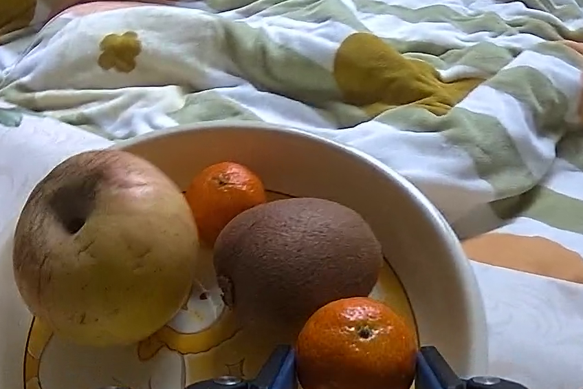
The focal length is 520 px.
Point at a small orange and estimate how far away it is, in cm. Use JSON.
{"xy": [354, 352], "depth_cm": 12.5}
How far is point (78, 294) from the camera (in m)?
0.143
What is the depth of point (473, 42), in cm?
70.4
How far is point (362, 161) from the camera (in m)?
0.216
